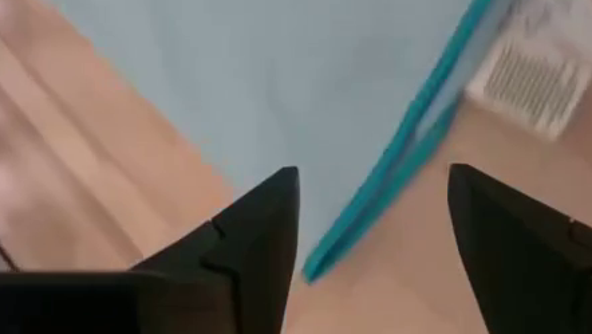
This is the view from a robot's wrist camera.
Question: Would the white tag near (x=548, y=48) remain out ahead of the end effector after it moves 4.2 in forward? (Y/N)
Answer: N

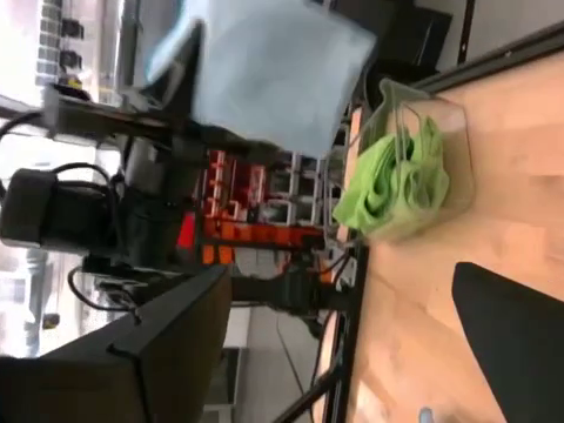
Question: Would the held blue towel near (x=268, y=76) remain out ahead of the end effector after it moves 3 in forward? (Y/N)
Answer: Y

